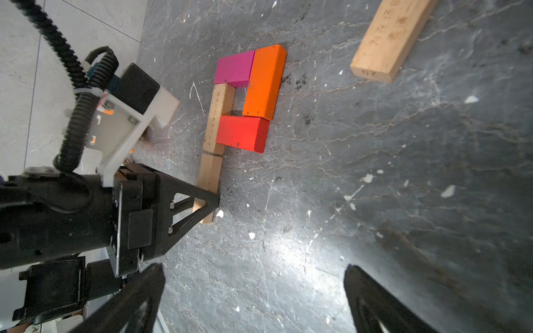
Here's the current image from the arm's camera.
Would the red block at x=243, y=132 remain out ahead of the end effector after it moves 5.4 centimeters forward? Yes.
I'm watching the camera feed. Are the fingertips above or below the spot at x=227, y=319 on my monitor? Above.
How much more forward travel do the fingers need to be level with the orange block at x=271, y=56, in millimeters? 132 millimeters.
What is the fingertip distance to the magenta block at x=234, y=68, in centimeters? 18.8 centimeters.
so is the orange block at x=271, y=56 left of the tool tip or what No.
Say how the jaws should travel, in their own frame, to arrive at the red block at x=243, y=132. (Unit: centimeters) Left by 1.5 centimeters / up by 3.3 centimeters / forward by 11.8 centimeters.
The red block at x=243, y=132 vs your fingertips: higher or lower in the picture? Higher.
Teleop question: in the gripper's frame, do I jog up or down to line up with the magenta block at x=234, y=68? Up.
